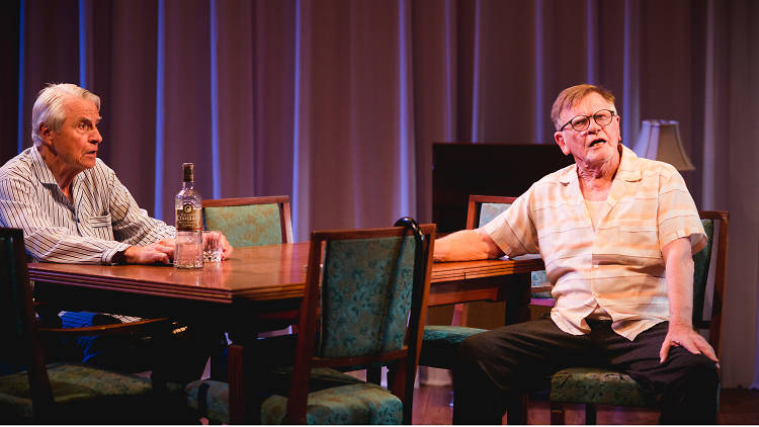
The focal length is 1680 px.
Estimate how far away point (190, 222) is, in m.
4.930
